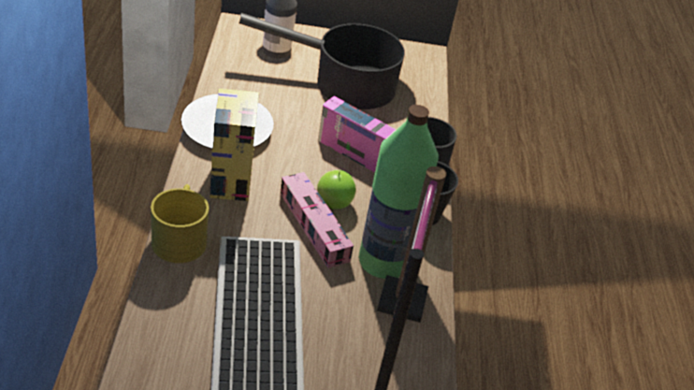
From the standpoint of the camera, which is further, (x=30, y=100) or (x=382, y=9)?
(x=382, y=9)

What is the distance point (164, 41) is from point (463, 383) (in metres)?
1.383

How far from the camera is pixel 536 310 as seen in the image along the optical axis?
2.758 metres

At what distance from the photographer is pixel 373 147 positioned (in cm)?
168.1

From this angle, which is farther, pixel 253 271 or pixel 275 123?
pixel 275 123

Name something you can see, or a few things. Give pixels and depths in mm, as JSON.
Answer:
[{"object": "pot", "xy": [351, 52], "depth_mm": 1953}, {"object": "box", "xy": [353, 133], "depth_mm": 1694}, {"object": "bottle", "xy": [280, 16], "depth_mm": 1881}]

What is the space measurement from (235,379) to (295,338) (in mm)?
117

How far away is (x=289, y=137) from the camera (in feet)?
5.765

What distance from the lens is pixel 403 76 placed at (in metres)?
1.963

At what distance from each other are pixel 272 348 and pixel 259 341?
0.073 feet

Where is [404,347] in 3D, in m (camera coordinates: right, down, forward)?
(0.088, 0.232, 1.414)

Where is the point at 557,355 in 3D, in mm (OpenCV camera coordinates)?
(599, 457, 2637)

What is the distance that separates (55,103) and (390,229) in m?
0.914

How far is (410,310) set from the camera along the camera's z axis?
1.451 m

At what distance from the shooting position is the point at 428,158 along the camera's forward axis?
4.489 feet

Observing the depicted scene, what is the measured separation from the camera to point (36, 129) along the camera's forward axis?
1878mm

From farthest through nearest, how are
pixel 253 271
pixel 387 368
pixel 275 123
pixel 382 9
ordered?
pixel 382 9 > pixel 275 123 > pixel 253 271 > pixel 387 368

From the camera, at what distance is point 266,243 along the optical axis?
151.4 cm
